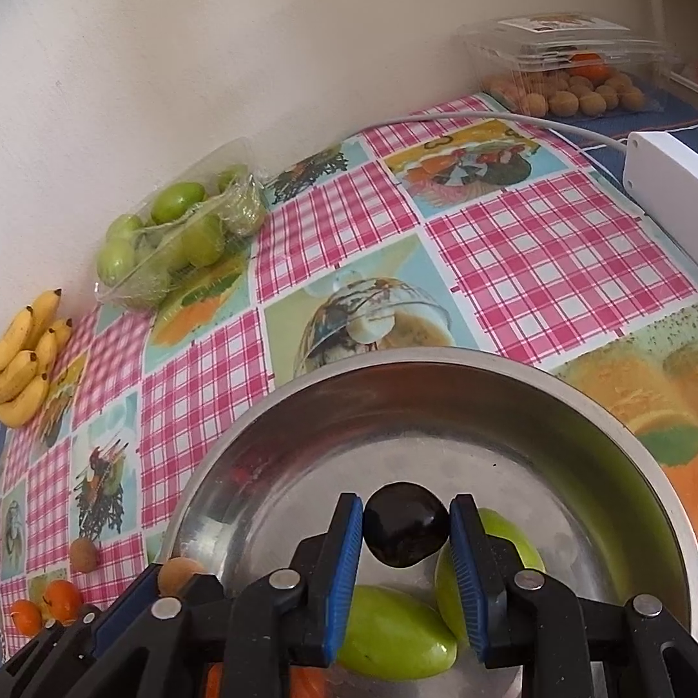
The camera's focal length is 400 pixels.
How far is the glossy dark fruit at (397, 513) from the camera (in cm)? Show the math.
Actual span: about 2.6 cm
Edges: (381, 487), (425, 557)
Apparent span = sqrt((425 - 381)^2 + (557 - 487)^2) = 83 px
Depth = focal length * actual span / apparent span = 400 * 2.6 / 83 = 12.5 cm
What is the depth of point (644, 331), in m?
0.170
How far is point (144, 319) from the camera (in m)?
0.325
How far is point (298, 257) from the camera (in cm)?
26.7
